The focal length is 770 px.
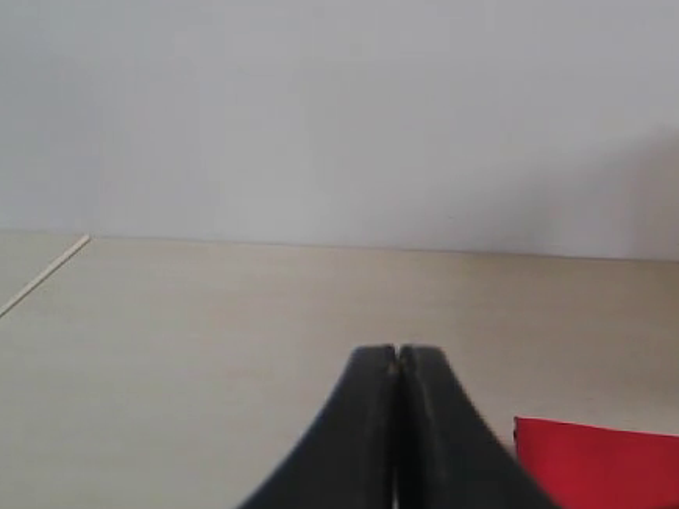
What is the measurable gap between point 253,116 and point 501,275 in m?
0.224

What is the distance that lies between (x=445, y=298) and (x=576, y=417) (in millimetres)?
149

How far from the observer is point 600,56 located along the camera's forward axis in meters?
0.514

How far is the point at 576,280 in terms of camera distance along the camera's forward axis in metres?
0.556

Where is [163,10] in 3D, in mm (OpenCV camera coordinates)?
(-128, -179, 563)

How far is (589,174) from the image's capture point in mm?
556

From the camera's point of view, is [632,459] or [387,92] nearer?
[632,459]

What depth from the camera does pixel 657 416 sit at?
412mm

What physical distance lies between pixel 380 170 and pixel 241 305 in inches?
5.73

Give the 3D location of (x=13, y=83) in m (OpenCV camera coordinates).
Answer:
(-0.253, -0.134, 0.616)

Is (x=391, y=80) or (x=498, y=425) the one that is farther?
(x=391, y=80)

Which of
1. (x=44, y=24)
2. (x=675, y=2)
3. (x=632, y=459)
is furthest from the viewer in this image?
(x=44, y=24)

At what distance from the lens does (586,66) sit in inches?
20.44

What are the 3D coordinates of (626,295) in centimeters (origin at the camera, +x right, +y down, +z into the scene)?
(20.2, 2.9, 53.2)

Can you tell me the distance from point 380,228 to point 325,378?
0.178 m

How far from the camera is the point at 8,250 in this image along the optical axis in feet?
2.179

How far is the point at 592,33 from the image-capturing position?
50.8cm

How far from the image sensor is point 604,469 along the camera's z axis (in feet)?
1.200

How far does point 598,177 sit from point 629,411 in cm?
20.1

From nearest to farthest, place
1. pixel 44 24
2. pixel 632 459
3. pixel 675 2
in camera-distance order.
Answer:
pixel 632 459, pixel 675 2, pixel 44 24

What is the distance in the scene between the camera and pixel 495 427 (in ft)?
1.362

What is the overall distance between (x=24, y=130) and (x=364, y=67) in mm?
284
